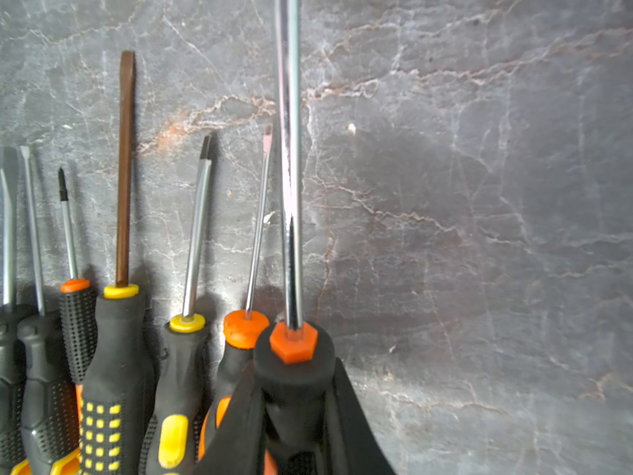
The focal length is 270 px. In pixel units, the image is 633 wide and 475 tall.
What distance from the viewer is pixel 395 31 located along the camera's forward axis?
100 millimetres

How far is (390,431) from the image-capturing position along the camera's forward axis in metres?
0.120

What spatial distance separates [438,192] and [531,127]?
37mm

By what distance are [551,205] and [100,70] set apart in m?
0.193

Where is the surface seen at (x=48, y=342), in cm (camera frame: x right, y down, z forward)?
(-12.6, 4.6, 11.4)

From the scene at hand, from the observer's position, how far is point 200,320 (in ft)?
0.369

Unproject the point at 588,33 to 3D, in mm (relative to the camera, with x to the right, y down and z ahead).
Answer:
(91, -64, 97)

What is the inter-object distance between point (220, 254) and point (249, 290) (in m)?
0.021

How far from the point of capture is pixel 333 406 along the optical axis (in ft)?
0.240

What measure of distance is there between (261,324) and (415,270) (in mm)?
66

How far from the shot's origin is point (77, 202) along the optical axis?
0.391 ft

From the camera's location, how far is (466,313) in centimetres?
11.1

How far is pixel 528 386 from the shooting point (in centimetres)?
11.3

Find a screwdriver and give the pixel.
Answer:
(294,370)

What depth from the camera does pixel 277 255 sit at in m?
0.114
